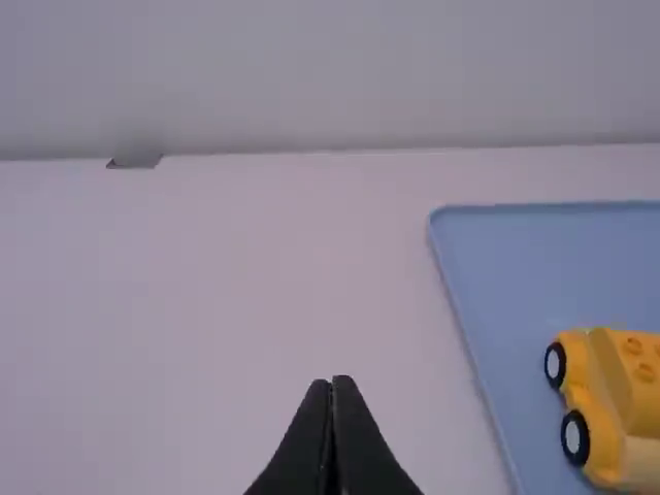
Q1. In a straight line, how far is the yellow block build at (603,370) from the fingertips?
A1. 19.5 centimeters

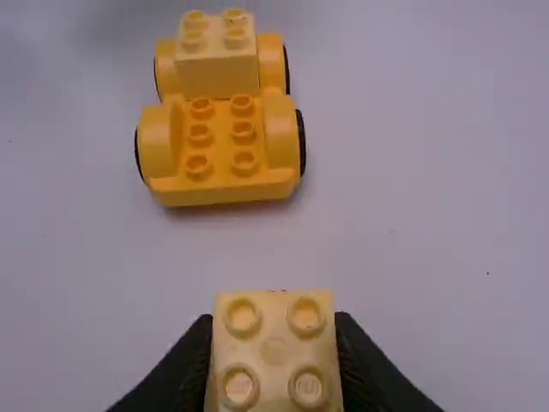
Q2. In a straight line, how far is the block at (273,347) from the fingertips?
A2. 1.3 centimeters

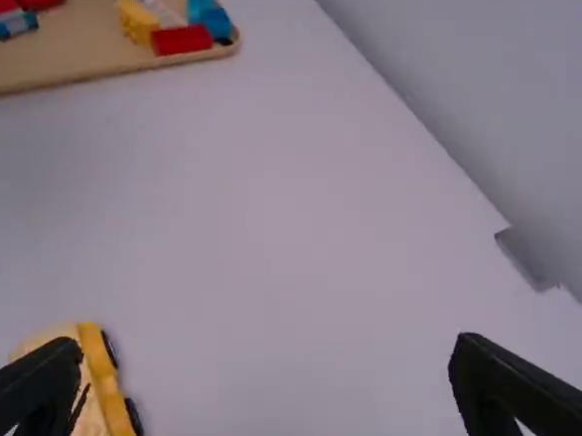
Q3. In a straight line, how far is the block at (195,37) from the fingertips?
A3. 43.9 centimeters

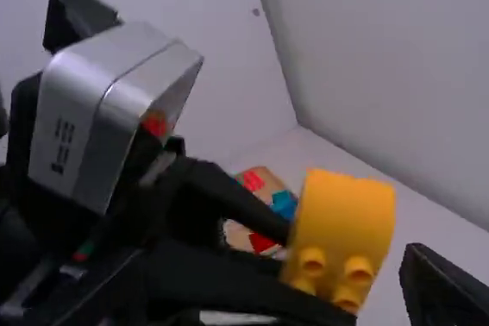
Q4. In a straight line, how far is the yellow block build at (343,226) from the fingertips?
A4. 2.9 centimeters

